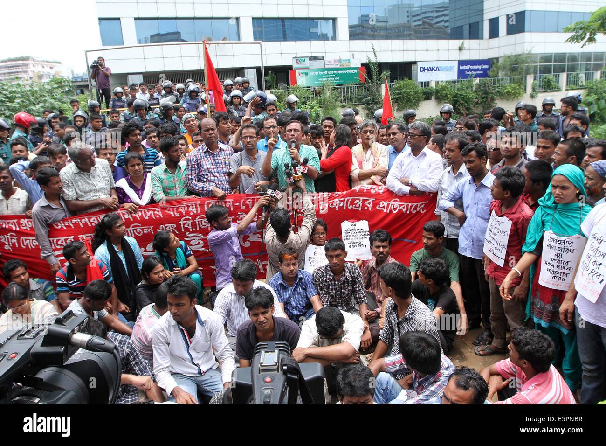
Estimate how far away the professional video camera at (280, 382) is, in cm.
158.4
